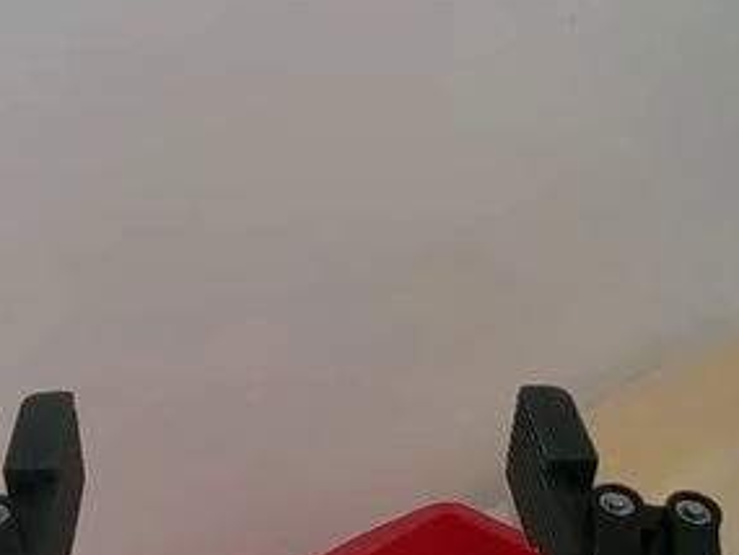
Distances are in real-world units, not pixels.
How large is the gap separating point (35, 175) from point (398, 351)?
0.771 ft

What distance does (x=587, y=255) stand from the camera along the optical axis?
26.62 inches

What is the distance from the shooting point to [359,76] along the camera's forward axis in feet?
1.742

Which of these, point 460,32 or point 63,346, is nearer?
point 63,346

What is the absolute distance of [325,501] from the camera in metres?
0.558

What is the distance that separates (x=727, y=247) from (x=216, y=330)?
0.448 m

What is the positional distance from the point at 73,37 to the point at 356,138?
163 millimetres

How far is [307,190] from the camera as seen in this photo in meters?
0.519

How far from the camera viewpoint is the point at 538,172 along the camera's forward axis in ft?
2.072

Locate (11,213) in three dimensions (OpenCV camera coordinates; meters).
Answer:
(-0.149, -0.027, 0.418)

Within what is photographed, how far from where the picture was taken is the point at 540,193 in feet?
2.087

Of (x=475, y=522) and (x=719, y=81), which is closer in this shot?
(x=475, y=522)

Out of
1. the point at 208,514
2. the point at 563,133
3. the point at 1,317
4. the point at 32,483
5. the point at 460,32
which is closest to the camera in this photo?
the point at 32,483

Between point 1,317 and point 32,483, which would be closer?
point 32,483

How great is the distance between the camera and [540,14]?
61.1cm

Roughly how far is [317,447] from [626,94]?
12.18 inches

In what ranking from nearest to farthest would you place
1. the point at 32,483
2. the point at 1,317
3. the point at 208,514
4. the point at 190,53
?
the point at 32,483 < the point at 1,317 < the point at 190,53 < the point at 208,514

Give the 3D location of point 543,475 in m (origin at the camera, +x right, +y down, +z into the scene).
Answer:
(0.027, 0.031, 0.161)

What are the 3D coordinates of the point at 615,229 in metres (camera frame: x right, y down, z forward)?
(0.161, -0.031, 0.690)

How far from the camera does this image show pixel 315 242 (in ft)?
1.731

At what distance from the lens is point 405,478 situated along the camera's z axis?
0.598 meters

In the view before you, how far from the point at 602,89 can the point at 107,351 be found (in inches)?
14.35
